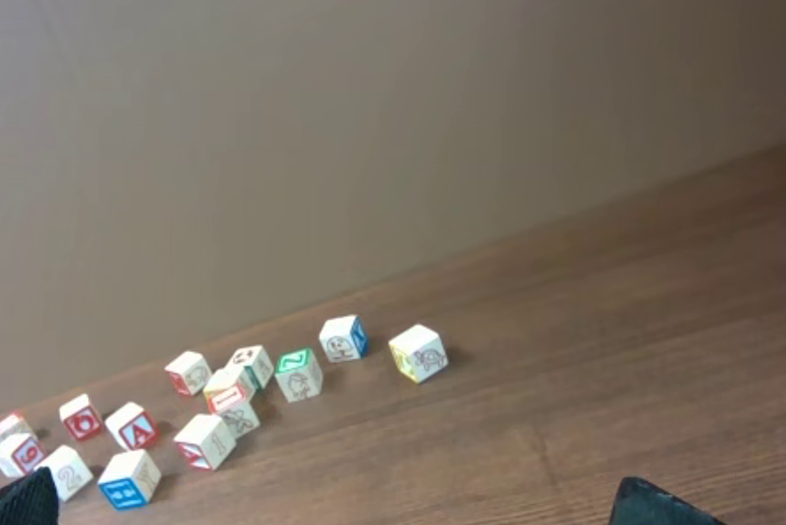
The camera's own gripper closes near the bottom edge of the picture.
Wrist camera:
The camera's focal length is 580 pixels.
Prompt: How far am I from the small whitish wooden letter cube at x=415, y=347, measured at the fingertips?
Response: approx 14.0 inches

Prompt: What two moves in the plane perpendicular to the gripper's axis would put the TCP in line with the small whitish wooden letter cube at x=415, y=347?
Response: right: 2.4 inches / down: 5.9 inches

